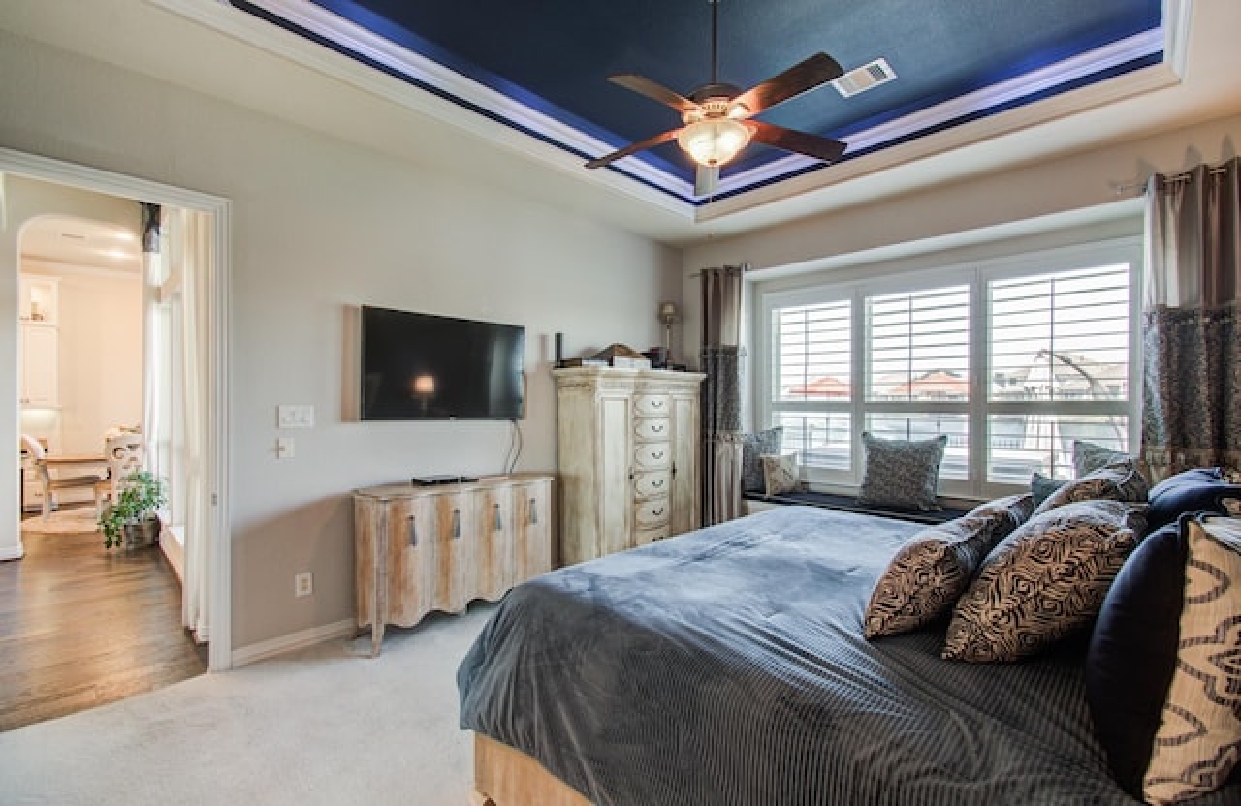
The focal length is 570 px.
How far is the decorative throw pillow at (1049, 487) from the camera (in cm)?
318.6
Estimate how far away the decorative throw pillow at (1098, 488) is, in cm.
173.5
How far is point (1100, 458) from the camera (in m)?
3.242
